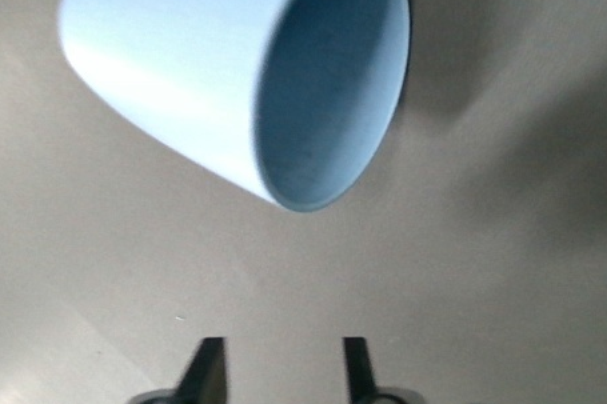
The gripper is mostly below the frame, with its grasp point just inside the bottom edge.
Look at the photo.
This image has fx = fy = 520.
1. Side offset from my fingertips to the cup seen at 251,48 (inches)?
Left: 0.2 inches.
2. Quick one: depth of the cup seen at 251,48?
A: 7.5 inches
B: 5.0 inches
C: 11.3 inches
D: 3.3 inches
B
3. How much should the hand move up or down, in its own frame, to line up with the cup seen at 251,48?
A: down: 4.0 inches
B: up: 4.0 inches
B
